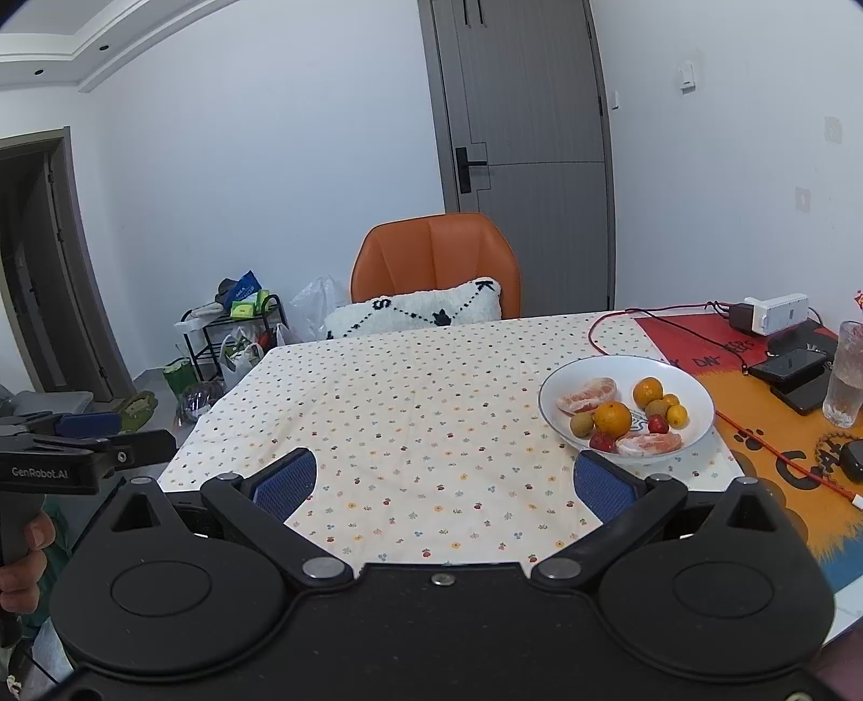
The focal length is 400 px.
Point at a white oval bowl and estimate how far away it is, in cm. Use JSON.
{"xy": [696, 396], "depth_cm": 40.5}
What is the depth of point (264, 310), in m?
2.02
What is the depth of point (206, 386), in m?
1.96
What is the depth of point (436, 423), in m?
0.49
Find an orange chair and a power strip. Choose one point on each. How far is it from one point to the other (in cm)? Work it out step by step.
Orange chair: at (434, 259), depth ≈ 116.3 cm
Power strip: at (777, 313), depth ≈ 51.8 cm
Offset in the image plane ≈ 64.2 cm
Depth offset = 116.3 − 51.8 = 64.5 cm
Distance = √(offset in the image plane² + depth offset²) = √(64.2² + 64.5²) = 91.0 cm
